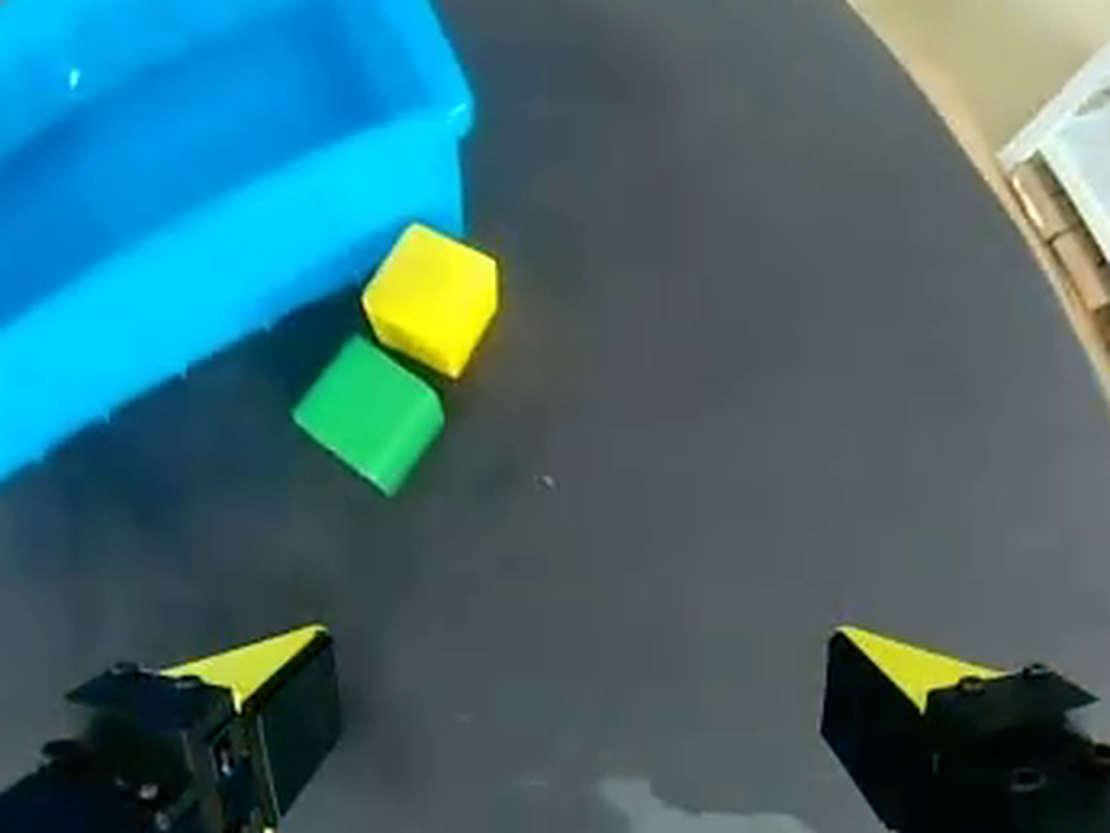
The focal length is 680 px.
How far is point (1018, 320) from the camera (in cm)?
23.8
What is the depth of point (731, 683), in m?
0.19
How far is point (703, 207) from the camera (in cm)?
23.4
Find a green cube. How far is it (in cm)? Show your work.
Position in the image: (368, 416)
Endpoints: (339, 457), (408, 368)
Size in the image = √((408 - 339)² + (457 - 368)²) = 113 px
Actual size ≈ 3.1 cm
Distance from the camera = focal length · actual size / size in the image = 680 · 3.1 / 113 = 18.7 cm
